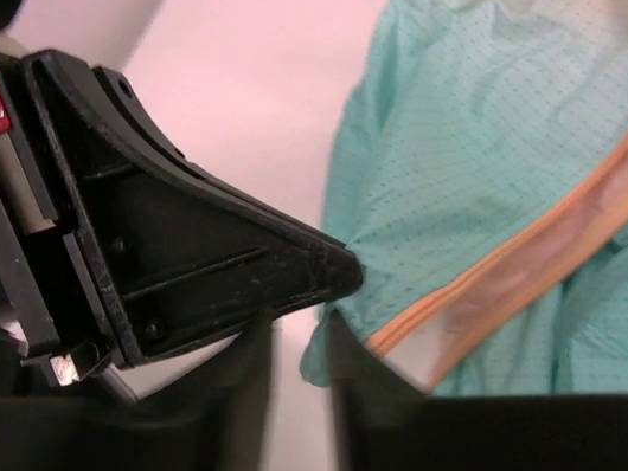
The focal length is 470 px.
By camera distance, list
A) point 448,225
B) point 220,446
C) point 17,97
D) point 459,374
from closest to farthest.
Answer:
point 220,446, point 17,97, point 459,374, point 448,225

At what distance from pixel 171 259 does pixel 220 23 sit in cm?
48.6

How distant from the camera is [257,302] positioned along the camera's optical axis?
163 mm

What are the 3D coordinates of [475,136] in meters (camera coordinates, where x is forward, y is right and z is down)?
(0.326, 0.112, -0.068)

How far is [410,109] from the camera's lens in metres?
0.358

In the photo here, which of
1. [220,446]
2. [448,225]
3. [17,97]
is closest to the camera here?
[220,446]

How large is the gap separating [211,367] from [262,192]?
1.161 ft

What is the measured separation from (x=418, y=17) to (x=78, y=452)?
407 mm

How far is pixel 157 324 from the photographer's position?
0.156 m

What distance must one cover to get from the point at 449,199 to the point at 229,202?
217 mm

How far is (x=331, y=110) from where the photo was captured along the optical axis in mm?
433

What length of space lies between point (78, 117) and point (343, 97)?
12.40 inches

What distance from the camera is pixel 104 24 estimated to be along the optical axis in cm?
63.7

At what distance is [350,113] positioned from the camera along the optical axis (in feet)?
1.309

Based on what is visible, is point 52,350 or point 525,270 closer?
point 52,350

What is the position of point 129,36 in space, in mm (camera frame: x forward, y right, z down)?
(661, -256, -277)

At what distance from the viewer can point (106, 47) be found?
64.8 cm

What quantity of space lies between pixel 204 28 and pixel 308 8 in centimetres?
15.1

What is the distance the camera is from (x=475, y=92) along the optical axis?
33.0 cm

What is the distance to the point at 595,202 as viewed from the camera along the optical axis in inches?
10.66

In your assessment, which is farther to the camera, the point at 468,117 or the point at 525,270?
the point at 468,117

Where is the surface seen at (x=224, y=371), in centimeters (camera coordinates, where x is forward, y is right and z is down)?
(9.4, -1.8, 2.8)

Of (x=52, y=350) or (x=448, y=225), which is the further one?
(x=448, y=225)
